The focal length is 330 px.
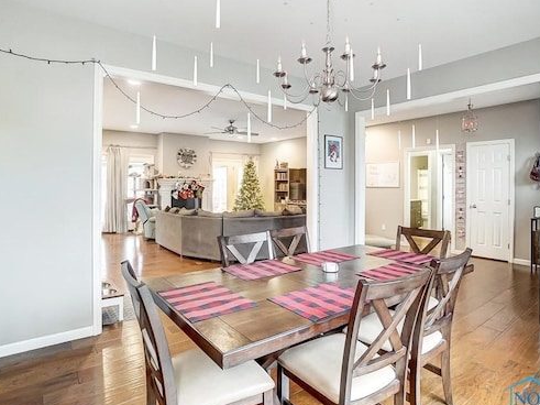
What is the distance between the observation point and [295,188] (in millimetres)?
9735

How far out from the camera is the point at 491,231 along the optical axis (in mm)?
5686

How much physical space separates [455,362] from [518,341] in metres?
0.75

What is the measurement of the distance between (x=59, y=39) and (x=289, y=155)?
768 cm

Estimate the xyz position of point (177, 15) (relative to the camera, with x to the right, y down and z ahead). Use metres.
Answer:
(-0.75, -1.52, 2.67)

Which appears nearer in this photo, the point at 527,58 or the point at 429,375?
the point at 429,375

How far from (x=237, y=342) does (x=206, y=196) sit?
8.23 meters

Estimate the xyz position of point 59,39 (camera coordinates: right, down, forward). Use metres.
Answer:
(-1.68, -1.31, 2.65)

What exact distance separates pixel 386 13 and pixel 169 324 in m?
3.24

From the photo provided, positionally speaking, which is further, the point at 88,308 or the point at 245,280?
the point at 88,308

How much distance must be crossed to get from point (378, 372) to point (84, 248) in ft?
8.01

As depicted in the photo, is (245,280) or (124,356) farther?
(124,356)

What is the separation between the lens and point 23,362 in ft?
7.79

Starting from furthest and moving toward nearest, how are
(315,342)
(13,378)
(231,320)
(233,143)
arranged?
(233,143)
(13,378)
(315,342)
(231,320)

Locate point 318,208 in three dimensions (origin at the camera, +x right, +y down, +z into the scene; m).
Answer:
(0.64, 0.08, 4.41)

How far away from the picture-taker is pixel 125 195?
858 centimetres

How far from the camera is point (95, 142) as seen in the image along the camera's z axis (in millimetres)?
2810

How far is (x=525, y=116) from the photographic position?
519 centimetres

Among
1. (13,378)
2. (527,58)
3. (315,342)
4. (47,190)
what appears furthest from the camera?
(527,58)

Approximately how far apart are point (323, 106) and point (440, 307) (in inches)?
131

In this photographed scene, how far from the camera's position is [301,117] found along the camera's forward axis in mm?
6522

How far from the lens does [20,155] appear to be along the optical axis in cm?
251

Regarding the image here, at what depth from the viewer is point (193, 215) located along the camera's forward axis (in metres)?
5.62
